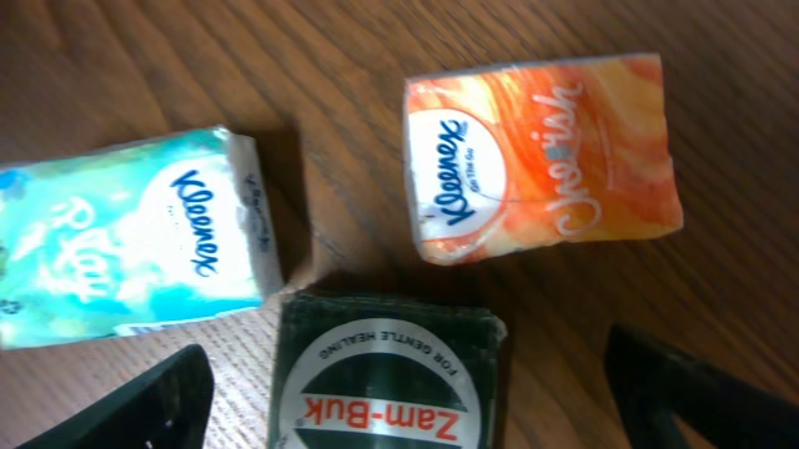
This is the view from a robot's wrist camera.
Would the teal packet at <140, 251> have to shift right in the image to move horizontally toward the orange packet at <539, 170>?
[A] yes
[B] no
[A] yes
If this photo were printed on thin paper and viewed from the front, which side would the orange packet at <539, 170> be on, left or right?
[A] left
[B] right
[B] right
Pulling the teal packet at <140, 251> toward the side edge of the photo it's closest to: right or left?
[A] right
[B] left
[B] left
